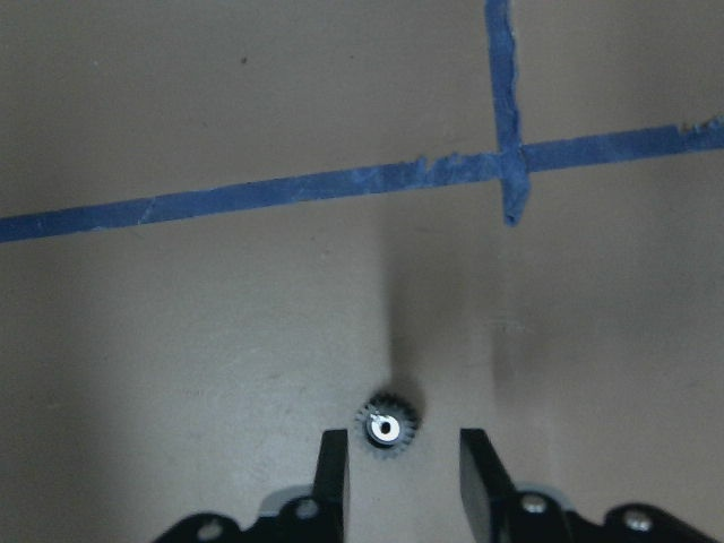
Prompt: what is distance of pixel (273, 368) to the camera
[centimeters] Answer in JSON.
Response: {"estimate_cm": 19.9}

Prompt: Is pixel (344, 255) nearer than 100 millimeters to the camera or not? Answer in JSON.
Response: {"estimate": false}

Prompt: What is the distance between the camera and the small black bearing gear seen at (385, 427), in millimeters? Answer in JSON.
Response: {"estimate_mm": 193}

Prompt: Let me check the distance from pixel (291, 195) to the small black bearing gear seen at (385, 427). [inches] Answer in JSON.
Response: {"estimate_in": 3.6}

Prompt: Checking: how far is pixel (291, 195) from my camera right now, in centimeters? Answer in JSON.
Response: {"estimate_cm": 19.4}

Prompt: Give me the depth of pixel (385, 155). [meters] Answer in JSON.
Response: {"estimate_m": 0.188}

